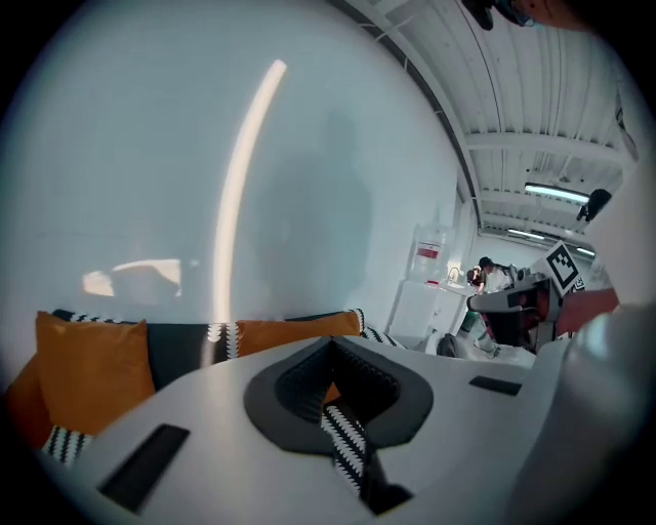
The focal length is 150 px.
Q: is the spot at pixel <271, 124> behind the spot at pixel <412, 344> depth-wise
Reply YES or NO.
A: NO
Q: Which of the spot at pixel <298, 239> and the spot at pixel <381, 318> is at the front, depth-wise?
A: The spot at pixel <298, 239>
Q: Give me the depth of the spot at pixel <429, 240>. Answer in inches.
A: About 40.9 inches
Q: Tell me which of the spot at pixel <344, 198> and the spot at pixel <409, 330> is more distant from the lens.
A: The spot at pixel <409, 330>
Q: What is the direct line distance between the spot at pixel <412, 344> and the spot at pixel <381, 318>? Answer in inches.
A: About 12.3 inches
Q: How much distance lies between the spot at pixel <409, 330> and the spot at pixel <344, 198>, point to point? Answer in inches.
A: About 41.3 inches
